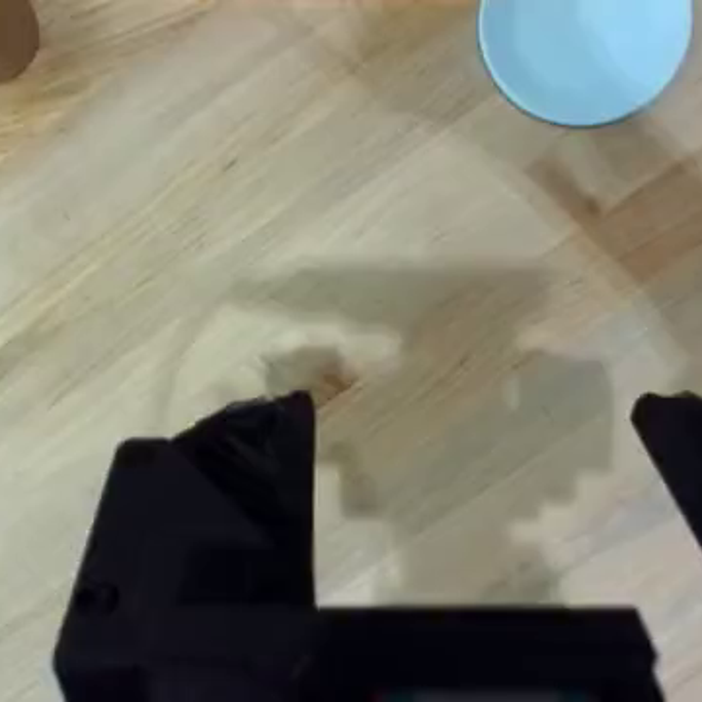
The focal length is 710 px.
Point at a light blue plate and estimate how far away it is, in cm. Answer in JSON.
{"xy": [582, 55], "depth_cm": 39.5}
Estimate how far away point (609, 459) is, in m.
0.398
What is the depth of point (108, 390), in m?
0.418
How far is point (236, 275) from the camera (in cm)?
41.3
